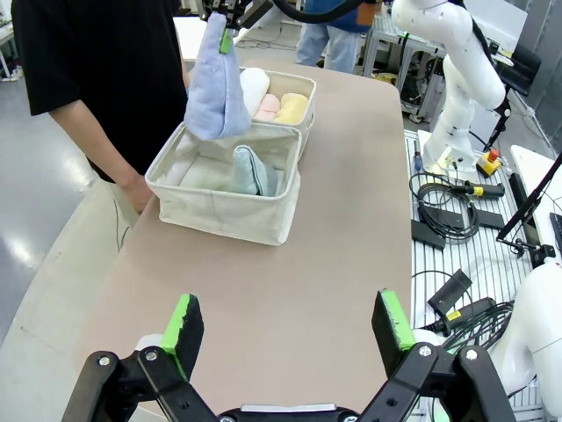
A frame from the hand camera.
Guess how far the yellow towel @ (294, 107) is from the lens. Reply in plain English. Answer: The image puts the yellow towel @ (294, 107) at a depth of 0.784 metres.
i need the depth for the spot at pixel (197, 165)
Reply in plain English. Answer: The range from the camera to the spot at pixel (197, 165) is 0.755 metres.
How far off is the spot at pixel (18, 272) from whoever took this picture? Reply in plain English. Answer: The estimated depth of the spot at pixel (18, 272) from the camera is 1.433 metres.
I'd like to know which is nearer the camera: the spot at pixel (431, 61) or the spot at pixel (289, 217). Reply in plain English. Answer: Comparing the spot at pixel (431, 61) with the spot at pixel (289, 217), the nearer to the camera is the spot at pixel (289, 217).
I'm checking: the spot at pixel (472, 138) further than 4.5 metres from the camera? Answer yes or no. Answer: No.
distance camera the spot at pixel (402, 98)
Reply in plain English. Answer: From the lens, the spot at pixel (402, 98) is about 2.472 metres away.
